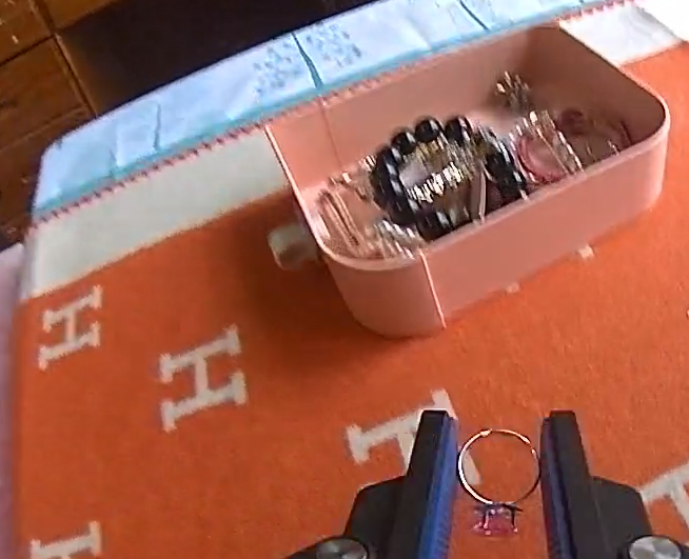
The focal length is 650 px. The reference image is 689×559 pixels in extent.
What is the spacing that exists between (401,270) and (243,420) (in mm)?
102

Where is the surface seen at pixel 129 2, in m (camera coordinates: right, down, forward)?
(-0.513, -0.599, 1.309)

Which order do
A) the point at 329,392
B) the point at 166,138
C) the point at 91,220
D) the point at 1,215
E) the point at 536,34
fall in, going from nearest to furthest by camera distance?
the point at 329,392 < the point at 536,34 < the point at 91,220 < the point at 166,138 < the point at 1,215

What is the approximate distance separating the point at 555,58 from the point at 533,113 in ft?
0.12

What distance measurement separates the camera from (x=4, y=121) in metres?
1.14

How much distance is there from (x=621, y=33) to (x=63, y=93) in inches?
42.00

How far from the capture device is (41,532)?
0.924 ft

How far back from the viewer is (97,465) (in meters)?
0.30

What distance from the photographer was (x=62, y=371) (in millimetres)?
344

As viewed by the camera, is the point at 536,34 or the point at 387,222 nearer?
the point at 387,222

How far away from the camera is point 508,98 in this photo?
14.51 inches

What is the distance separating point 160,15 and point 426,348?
4.266ft

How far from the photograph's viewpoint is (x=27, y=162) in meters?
1.21

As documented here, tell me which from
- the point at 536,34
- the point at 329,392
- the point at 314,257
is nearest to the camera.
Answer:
the point at 329,392

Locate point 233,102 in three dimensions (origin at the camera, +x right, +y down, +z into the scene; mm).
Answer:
(-87, -129, 469)

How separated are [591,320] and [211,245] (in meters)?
0.21

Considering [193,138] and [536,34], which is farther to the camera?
[193,138]

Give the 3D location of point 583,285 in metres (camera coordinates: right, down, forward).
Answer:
(0.107, 0.003, 0.278)

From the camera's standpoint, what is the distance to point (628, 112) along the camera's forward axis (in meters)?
0.30

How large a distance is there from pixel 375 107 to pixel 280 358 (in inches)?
5.85

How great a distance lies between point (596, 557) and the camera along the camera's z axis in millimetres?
77

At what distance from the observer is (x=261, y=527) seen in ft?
0.83
